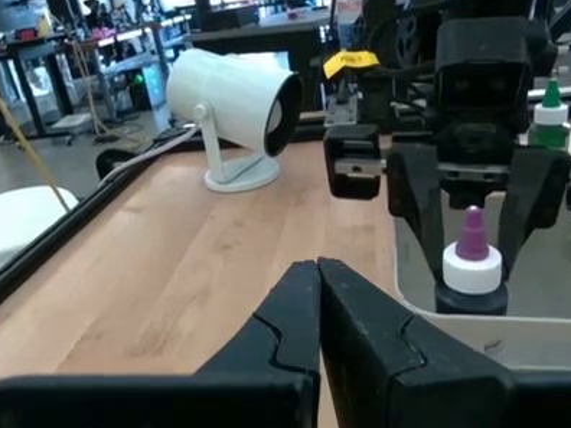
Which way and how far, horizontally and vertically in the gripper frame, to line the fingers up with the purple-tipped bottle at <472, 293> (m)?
0.092m right, then 0.073m down.
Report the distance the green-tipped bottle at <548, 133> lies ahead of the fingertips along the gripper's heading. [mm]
Approx. 348mm.
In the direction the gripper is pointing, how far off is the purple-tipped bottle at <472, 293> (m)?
Approx. 0.106m.
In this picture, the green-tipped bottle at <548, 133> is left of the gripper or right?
Right.
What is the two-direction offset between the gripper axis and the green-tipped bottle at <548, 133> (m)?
0.261m right, then 0.047m down.
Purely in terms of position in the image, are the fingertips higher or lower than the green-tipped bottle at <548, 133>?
Lower.
